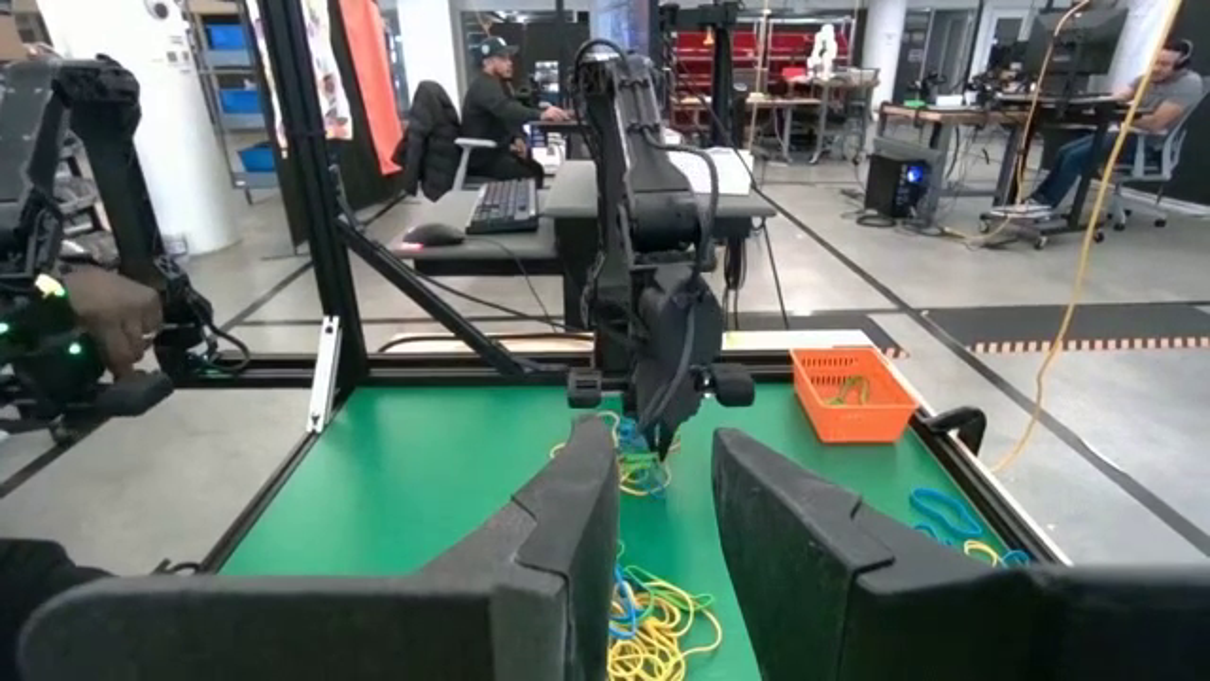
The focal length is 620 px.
Operator: Do you know how wide the orange basket is? Measure in cm. No need to be exact. Spell it out.
Robot: thirteen centimetres
Operator: What's the distance from my viewpoint to the metal bracket near (329, 331)? Measure in cm. No need to be exact. Spell it out.
Robot: seventy-eight centimetres
